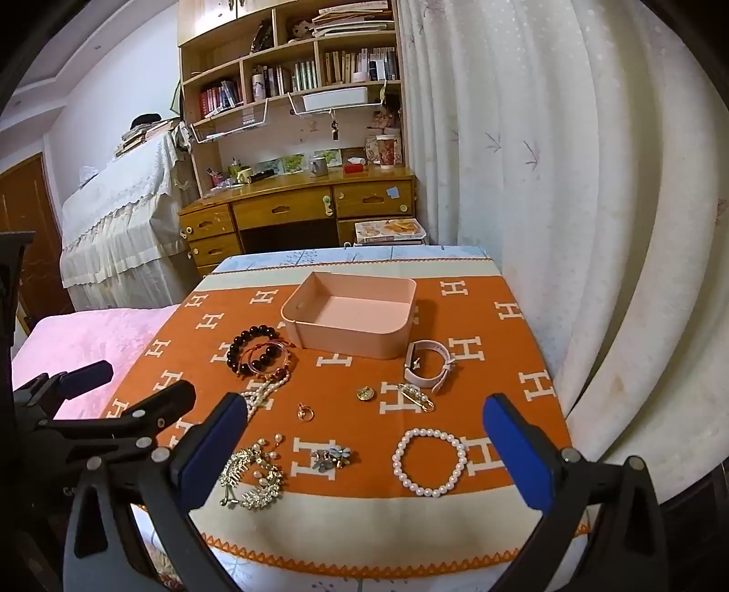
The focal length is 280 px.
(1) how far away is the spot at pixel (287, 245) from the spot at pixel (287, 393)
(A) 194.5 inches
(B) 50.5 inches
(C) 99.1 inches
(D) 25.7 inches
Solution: (B)
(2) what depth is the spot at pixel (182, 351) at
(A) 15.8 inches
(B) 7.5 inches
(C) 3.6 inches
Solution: (A)
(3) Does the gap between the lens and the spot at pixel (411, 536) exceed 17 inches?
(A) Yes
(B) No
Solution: (B)
